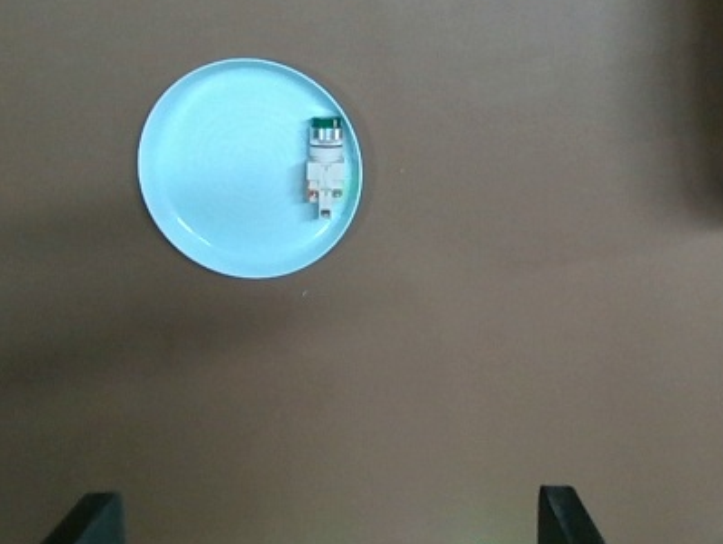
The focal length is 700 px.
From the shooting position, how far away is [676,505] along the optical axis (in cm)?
70.5

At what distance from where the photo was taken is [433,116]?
1.897 ft

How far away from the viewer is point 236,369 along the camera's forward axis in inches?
25.95

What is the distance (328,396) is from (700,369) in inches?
13.78

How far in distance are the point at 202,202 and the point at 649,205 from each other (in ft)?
1.27

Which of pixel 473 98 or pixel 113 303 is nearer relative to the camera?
pixel 473 98

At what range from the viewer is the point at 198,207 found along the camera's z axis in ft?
1.98

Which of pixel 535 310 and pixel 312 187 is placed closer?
pixel 312 187

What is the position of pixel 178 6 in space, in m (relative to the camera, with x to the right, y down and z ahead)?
(-0.145, -0.211, 0.550)

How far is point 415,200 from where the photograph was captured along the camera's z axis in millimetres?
603

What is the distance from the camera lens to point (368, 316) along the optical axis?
2.099ft

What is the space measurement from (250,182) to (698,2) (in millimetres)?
393

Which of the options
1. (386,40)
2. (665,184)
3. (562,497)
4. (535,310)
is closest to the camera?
(562,497)

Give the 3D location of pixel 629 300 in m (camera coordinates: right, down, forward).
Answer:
(0.243, 0.025, 0.631)

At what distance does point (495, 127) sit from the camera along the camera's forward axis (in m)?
0.58

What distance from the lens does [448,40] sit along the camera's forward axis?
557 mm

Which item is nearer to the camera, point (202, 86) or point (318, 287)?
point (202, 86)

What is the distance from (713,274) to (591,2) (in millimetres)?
266

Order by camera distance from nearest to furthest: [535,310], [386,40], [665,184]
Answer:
[386,40] < [665,184] < [535,310]

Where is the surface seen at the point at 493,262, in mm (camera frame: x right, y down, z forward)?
(117, -9, 621)

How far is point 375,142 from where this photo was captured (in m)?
0.59

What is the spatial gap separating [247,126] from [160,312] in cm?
18.9

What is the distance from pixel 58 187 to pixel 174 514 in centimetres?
34.1
